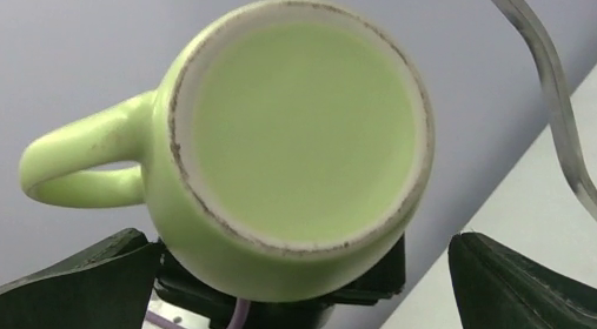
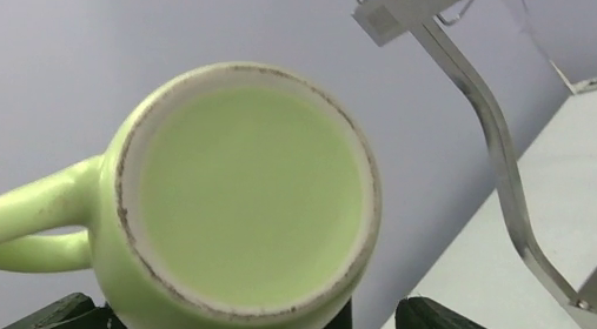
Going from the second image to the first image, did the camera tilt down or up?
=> down
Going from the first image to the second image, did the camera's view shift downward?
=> no
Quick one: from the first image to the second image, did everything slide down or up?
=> down
